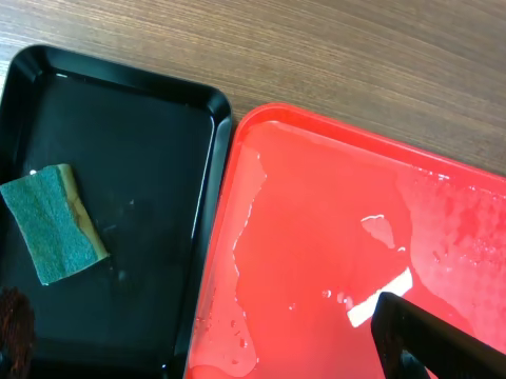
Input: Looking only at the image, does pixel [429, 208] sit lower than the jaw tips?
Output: No.
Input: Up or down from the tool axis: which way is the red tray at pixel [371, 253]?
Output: It's down in the gripper's frame.
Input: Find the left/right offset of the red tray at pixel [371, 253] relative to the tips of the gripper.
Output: Around 17.8 centimeters to the right.
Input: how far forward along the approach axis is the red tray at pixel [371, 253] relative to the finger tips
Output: About 22.4 centimeters along the axis.
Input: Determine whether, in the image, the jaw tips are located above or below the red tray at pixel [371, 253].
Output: The jaw tips appear below the red tray at pixel [371, 253] in the image.
